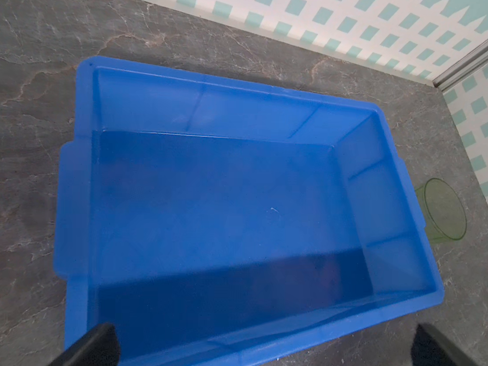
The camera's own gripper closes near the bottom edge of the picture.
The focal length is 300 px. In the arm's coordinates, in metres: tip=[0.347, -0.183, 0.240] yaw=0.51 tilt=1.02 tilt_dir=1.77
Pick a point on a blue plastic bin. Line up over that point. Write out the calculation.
Blue plastic bin: pixel (243, 242)
Going straight down, the gripper lands at: (151, 340)
Offset right in the picture ≈ 0.090 m
Offset up in the picture ≈ 0.095 m
Picture right, in the arm's axes = (cos(yaw), sin(yaw)) = (cos(0.51), sin(0.51)) = (0.873, 0.488)
Picture up, in the arm's axes = (-sin(yaw), cos(yaw)) = (-0.488, 0.873)
Move = offset right × picture right + offset up × picture up = 0.090 × (0.873, 0.488) + 0.095 × (-0.488, 0.873) = (0.032, 0.127) m
Target = tip + move = (0.347, -0.183) + (0.032, 0.127) = (0.379, -0.056) m
Distance to move = √(0.032² + 0.127²) = 0.131 m
Lined up before moving (within 0.02 m)? 0.131 ≥ 0.02, so no
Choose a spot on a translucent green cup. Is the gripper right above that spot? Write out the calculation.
Translucent green cup: pixel (444, 229)
Going straight down, the gripper lands at: (151, 340)
Offset right in the picture ≈ 0.336 m
Offset up in the picture ≈ 0.117 m
Picture right, in the arm's axes = (cos(yaw), sin(yaw)) = (cos(0.51), sin(0.51)) = (0.873, 0.488)
Picture up, in the arm's axes = (-sin(yaw), cos(yaw)) = (-0.488, 0.873)
Move = offset right × picture right + offset up × picture up = 0.336 × (0.873, 0.488) + 0.117 × (-0.488, 0.873) = (0.236, 0.266) m
Target = tip + move = (0.347, -0.183) + (0.236, 0.266) = (0.583, 0.083) m
Distance to move = √(0.236² + 0.266²) = 0.356 m
Lined up (within 0.02 m)? 0.356 ≥ 0.02, so no
